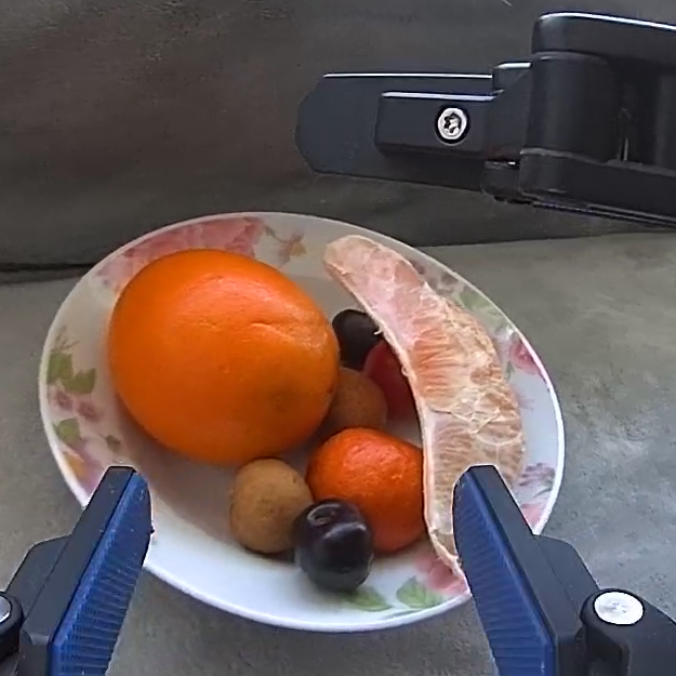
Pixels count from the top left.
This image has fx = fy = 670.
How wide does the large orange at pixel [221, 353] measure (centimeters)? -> 6.9
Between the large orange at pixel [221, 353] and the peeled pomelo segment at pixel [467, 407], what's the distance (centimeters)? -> 7.4
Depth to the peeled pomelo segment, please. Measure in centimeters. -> 19.2
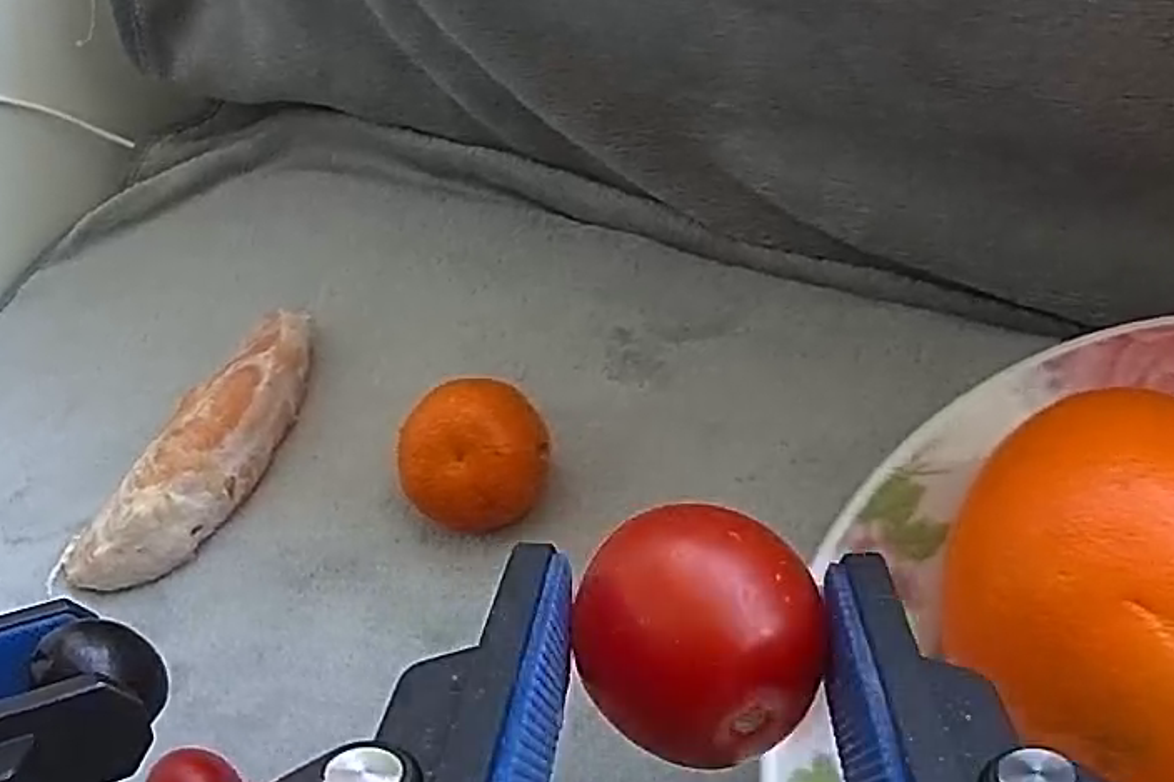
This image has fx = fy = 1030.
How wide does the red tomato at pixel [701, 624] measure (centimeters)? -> 3.0
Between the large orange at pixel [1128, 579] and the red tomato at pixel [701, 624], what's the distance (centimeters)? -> 6.5
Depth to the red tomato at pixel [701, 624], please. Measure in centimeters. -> 10.9
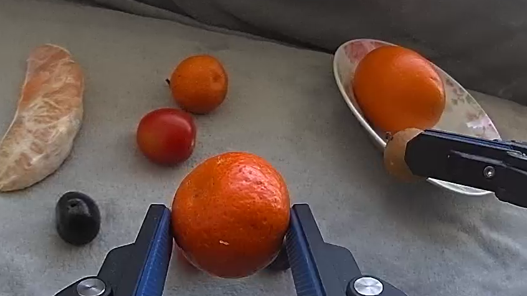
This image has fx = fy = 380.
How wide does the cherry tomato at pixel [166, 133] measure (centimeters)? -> 3.2
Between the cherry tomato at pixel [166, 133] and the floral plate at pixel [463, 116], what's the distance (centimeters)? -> 28.2
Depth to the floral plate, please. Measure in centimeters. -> 31.7
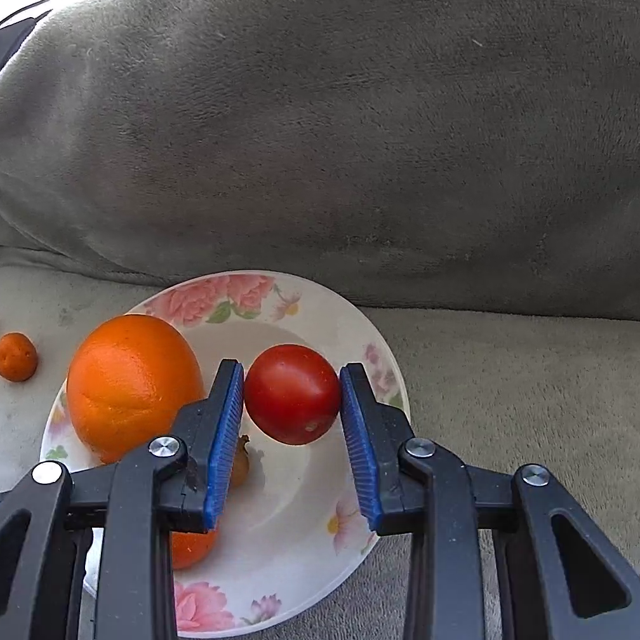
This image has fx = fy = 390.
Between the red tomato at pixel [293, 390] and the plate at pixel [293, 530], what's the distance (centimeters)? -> 6.8
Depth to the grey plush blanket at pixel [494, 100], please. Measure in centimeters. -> 11.1
